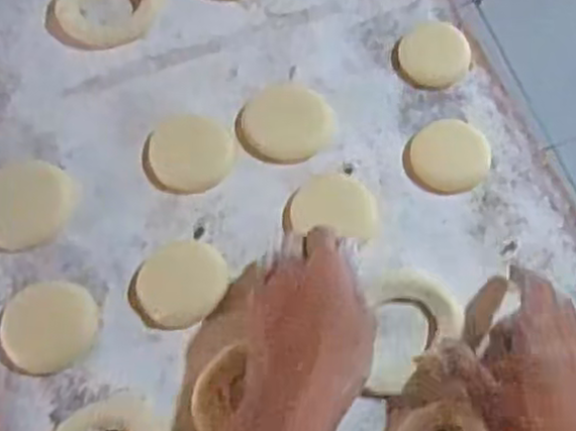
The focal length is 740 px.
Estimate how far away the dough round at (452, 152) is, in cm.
53.8
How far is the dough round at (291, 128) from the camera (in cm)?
53.7
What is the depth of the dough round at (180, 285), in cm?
49.5
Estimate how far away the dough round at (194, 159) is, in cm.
52.9
